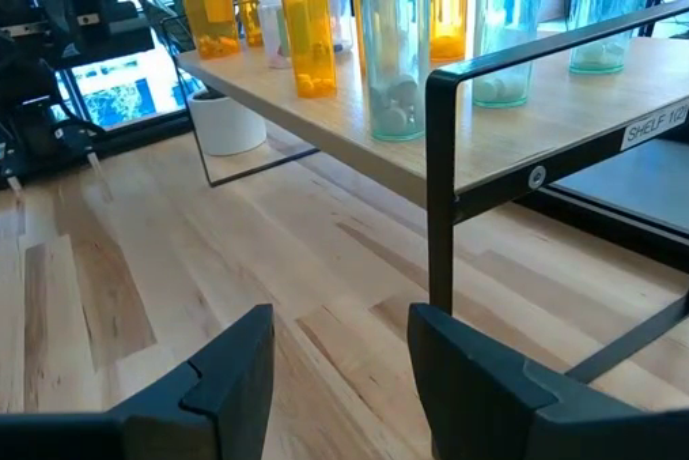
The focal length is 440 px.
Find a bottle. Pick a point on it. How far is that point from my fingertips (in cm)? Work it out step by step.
Where the fingertips would meet: at (348, 320), depth ≈ 10.9 cm
Bottle: at (314, 68), depth ≈ 23.0 cm
Forward = object depth - fingertip depth = 23.0 - 10.9 = 12.1 cm
Right of the fingertips ≈ -0.6 cm
Down from the fingertips ≈ -11.1 cm
Straight-line distance = sqrt(forward^2 + right^2 + down^2) = sqrt(12.1^2 + (-0.6)^2 + (-11.1)^2) = 16.4 cm
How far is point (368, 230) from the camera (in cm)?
38.9
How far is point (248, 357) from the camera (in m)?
0.076
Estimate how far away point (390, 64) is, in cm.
16.8
